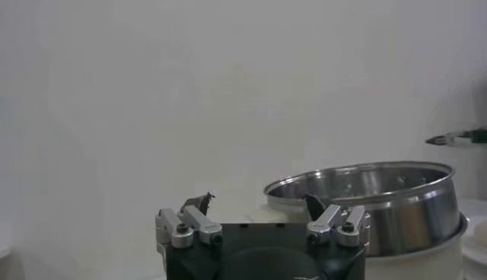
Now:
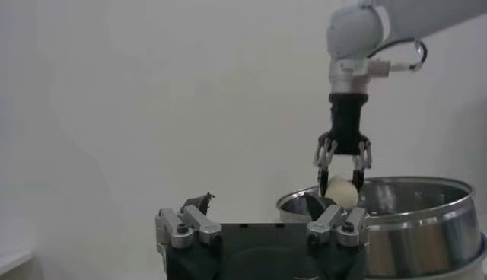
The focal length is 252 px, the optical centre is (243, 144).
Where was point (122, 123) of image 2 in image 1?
[105, 114]
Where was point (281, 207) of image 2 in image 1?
[269, 193]
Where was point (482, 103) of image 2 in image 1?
[461, 92]
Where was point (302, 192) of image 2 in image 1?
[289, 180]
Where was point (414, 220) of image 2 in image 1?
[396, 199]
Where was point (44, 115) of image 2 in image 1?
[20, 105]
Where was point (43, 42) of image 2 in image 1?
[16, 27]
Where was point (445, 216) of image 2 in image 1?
[426, 195]
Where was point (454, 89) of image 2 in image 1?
[436, 79]
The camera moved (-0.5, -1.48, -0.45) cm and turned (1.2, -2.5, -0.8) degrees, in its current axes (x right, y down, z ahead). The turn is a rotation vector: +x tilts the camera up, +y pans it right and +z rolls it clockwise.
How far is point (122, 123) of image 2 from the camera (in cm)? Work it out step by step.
In image 1: (105, 114)
Lens distortion: small
With the camera's turn undone = (105, 114) rotated by (-1.2, 2.5, 0.8) degrees = (120, 118)
Parallax in y = 118 - 123 = -5 px, too small to triangulate
Estimated depth: about 68.3 cm
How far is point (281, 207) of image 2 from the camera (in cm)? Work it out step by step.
In image 1: (269, 193)
Lens distortion: small
With the camera's turn undone = (269, 193) rotated by (-1.2, 2.5, 0.8) degrees = (280, 199)
Parallax in y = 199 - 207 = -8 px, too small to triangulate
Estimated depth: about 45.9 cm
